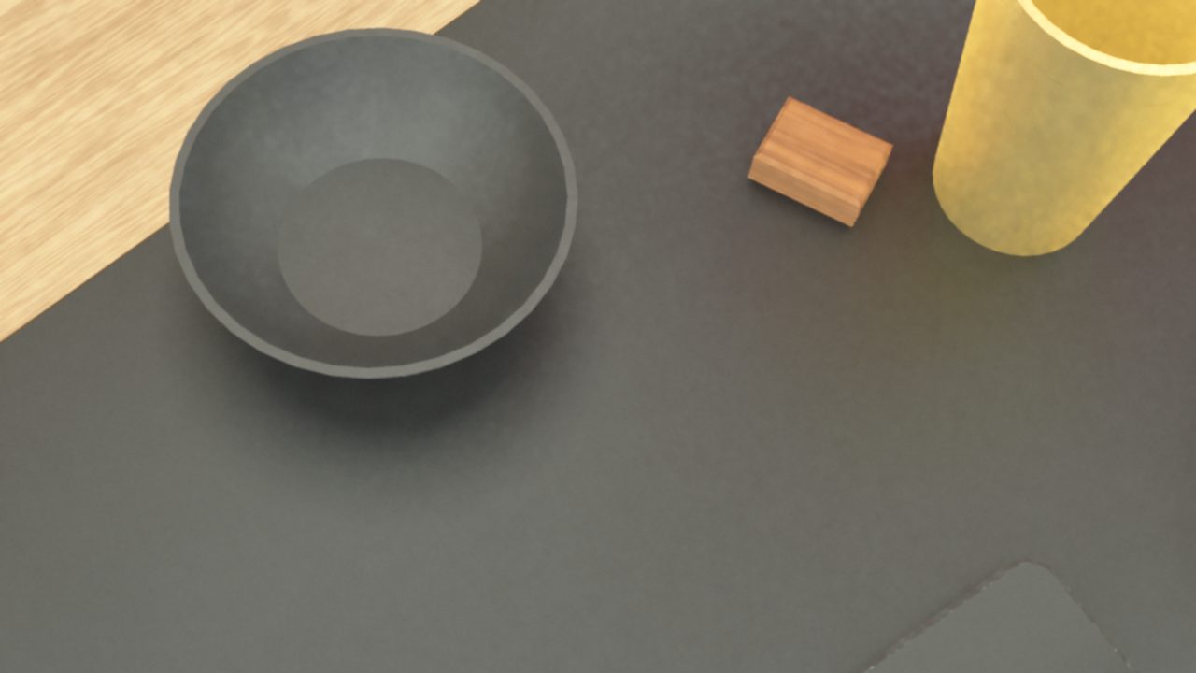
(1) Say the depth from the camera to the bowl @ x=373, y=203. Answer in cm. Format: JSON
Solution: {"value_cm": 51.8}
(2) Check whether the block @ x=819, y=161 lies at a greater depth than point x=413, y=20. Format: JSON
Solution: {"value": false}
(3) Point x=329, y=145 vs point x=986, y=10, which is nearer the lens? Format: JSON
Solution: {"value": "point x=986, y=10"}
